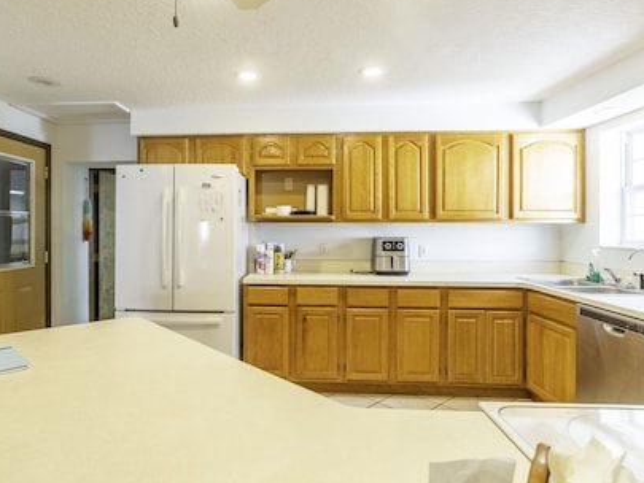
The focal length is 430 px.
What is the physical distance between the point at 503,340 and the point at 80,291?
3792 millimetres

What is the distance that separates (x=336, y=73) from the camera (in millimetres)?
2826

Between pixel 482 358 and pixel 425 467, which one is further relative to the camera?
pixel 482 358

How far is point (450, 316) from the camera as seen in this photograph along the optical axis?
11.1ft

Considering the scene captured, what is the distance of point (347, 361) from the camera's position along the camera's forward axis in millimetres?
3345

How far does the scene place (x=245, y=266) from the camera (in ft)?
12.1

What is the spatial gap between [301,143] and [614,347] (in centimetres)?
245

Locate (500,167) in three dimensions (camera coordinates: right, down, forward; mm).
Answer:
(1388, -593, 3642)

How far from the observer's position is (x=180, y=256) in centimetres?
299

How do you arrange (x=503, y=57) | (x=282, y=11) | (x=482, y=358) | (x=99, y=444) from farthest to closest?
(x=482, y=358) → (x=503, y=57) → (x=282, y=11) → (x=99, y=444)

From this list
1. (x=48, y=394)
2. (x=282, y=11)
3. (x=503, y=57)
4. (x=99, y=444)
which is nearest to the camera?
(x=99, y=444)

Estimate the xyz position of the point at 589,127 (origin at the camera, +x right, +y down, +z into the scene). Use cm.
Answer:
(202, -88, 361)

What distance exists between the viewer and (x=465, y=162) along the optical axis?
362 centimetres

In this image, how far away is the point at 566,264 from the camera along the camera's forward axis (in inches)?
154

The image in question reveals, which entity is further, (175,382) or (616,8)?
(616,8)

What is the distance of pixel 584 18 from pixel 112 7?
225 centimetres

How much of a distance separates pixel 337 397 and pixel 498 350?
4.08 ft

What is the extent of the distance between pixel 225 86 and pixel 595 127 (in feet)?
9.23

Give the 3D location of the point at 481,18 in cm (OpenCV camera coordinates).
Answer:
(75, -108, 219)

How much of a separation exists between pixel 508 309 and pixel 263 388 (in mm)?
2757

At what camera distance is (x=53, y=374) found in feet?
3.60

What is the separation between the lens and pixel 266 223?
3887mm

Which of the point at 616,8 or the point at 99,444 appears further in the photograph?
the point at 616,8
